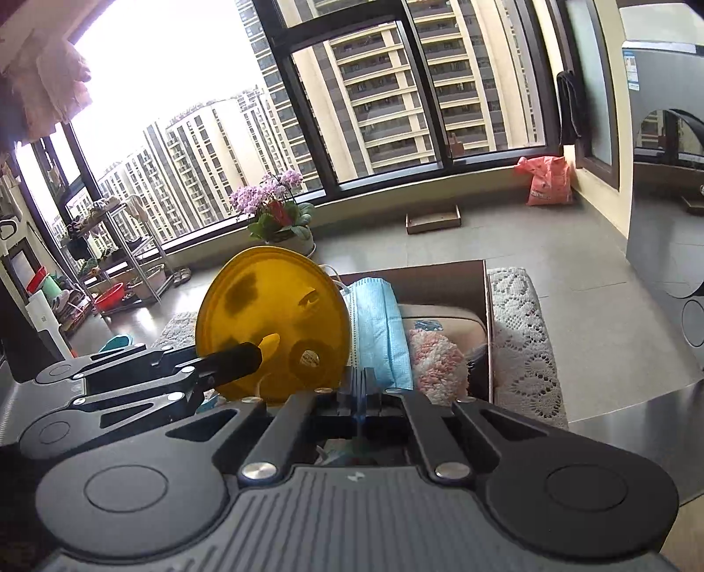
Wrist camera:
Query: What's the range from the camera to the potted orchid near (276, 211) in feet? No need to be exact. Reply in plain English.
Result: Approximately 5 ft.
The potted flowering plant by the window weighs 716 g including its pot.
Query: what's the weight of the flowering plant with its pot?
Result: 716 g
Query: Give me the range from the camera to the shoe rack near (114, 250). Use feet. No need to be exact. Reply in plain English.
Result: Close to 7 ft.
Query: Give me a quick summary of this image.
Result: A black gripper is near an open box of household items and a round yellow object, in a room or balcony with big windows facing tall apartment buildings.
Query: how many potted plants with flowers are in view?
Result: Just one
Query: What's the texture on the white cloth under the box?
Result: It has an openwork lace pattern.
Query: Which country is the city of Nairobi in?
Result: Nairobi is in Kenya.
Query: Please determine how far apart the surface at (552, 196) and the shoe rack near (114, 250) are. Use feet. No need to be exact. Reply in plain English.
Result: Straight line: 10 ft.
